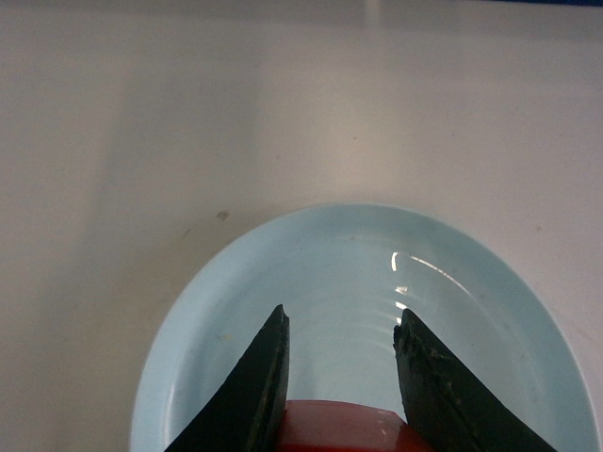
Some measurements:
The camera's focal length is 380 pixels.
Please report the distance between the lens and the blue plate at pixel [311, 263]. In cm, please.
Close to 18.5 centimetres.
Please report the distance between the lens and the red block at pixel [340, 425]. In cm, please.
Close to 7.6 centimetres.
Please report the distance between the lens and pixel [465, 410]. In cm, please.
Close to 6.6 centimetres.
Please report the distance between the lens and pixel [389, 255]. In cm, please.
Close to 18.8 centimetres.
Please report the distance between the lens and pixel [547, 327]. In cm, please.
Close to 16.6 centimetres.
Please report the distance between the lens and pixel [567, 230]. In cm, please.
Close to 20.0 centimetres.
